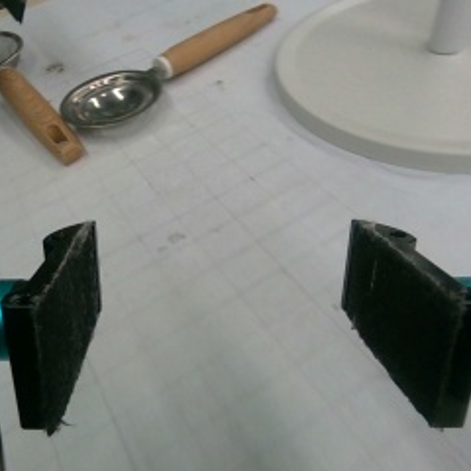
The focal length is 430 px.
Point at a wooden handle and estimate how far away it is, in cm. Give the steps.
Position in the image: (42, 118)
Edge pixels: (26, 126), (49, 104)
Size in the image = sqrt((49 - 26)^2 + (126 - 104)^2) = 32 px
Actual size ≈ 2.2 cm
Distance from the camera = focal length * actual size / size in the image = 430 * 2.2 / 32 = 29.6 cm
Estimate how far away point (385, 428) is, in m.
0.145
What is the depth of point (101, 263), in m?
0.216
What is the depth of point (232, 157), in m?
0.251
